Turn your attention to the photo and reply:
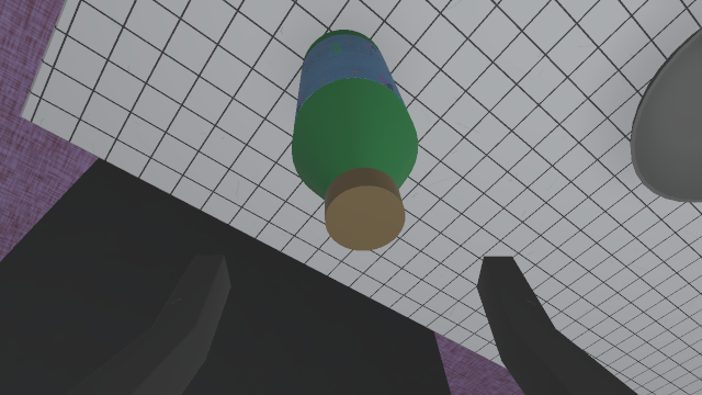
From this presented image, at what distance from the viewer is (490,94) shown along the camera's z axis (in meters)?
0.321

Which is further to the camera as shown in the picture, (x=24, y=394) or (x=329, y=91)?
(x=24, y=394)

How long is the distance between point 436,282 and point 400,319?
0.700m

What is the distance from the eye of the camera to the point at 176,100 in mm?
309

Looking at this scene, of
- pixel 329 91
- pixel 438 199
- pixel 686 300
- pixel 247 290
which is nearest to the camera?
pixel 329 91

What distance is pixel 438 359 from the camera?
1.071 m

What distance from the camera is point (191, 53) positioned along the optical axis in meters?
0.291

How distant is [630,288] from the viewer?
17.77 inches

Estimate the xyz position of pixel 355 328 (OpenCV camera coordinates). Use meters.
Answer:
(0.011, 0.297, 0.944)

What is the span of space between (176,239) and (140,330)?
0.679ft

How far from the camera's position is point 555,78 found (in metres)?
0.317

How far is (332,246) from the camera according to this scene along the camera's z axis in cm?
39.5

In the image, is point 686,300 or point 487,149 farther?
point 686,300

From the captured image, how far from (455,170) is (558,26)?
12.9cm

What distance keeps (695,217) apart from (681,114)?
12.8 cm

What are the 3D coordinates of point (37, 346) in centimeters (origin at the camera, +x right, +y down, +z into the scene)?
(-39.0, 18.5, 51.9)

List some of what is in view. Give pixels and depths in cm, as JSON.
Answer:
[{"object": "bottle", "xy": [353, 139], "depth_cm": 17.0}]

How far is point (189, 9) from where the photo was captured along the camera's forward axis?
27.5cm
